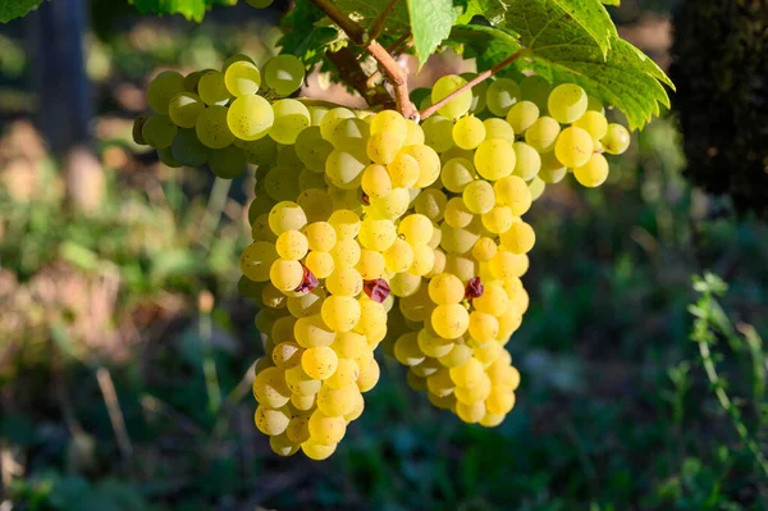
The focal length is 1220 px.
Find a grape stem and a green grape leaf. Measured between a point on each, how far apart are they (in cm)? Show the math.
Grape stem: pixel (472, 83), depth ≈ 42.9 cm
Green grape leaf: pixel (576, 65), depth ≈ 44.7 cm
Difference in the image plane ≈ 4.0 cm
Depth difference = 44.7 - 42.9 = 1.8 cm
Total distance = √(difference in the image plane² + depth difference²) = √(4.0² + 1.8²) = 4.4 cm
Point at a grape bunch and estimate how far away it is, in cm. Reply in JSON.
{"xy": [380, 232], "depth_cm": 41.1}
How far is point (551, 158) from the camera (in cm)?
45.3
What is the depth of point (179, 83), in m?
0.44
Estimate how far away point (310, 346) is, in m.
0.42
